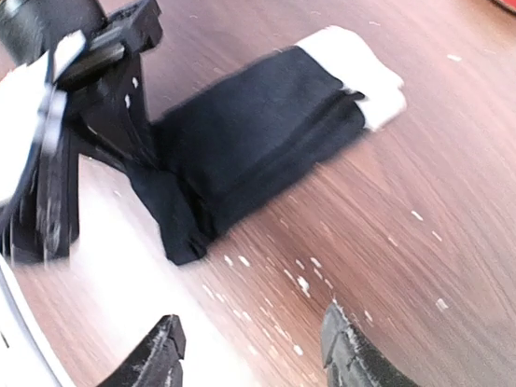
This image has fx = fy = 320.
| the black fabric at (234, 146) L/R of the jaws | left |
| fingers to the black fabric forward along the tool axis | 13.0 cm |
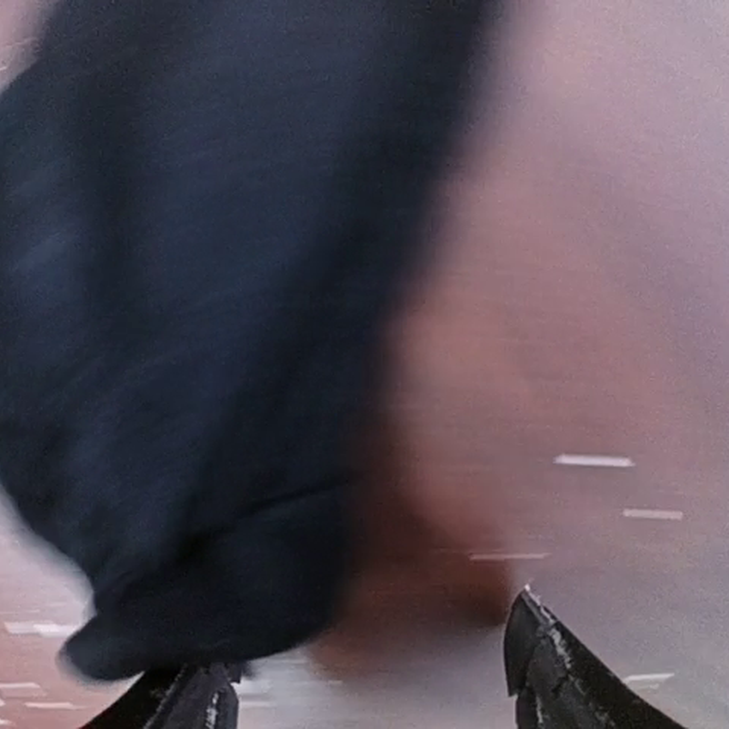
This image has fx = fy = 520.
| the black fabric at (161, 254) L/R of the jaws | left |
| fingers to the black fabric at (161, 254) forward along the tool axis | 2.8 cm |
